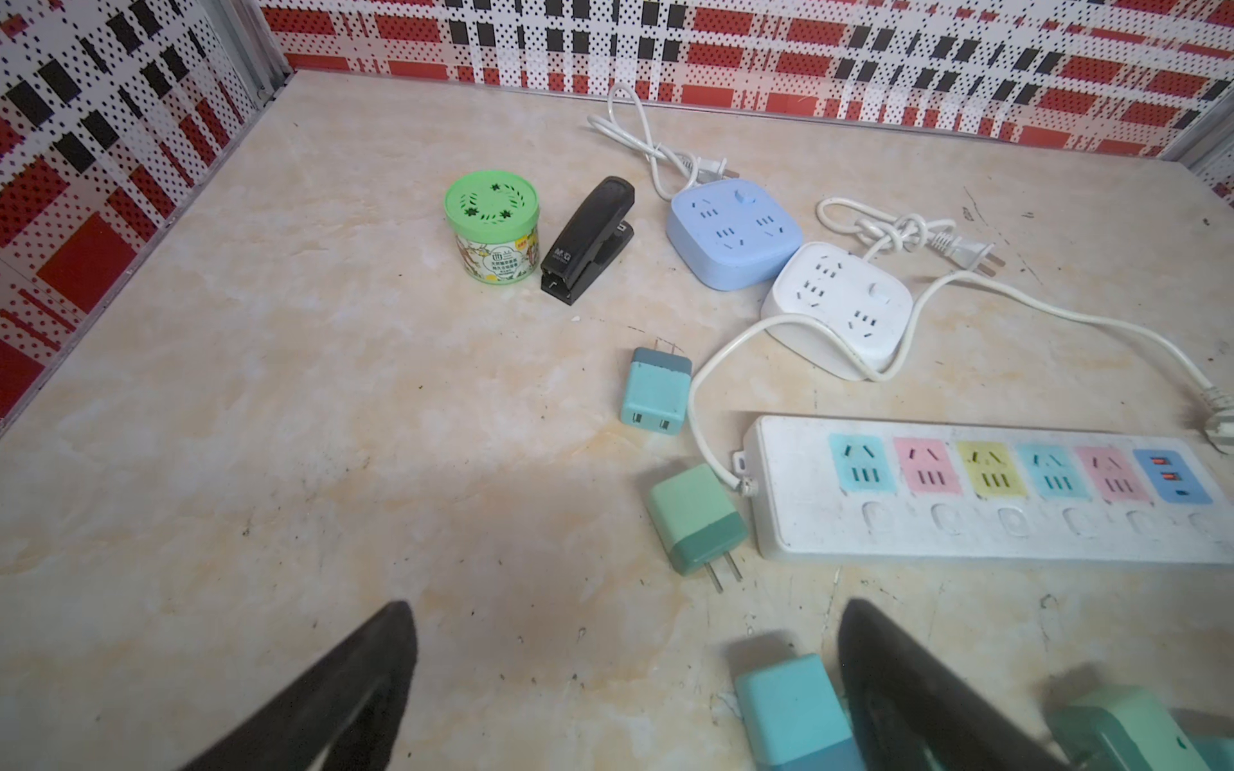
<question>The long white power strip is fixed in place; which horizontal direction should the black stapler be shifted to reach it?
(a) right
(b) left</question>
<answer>(a)</answer>
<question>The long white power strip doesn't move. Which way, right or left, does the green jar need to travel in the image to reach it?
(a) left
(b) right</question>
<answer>(b)</answer>
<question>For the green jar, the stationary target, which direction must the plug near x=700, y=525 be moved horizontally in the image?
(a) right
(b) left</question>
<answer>(b)</answer>
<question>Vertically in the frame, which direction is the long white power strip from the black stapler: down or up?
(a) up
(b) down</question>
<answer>(b)</answer>
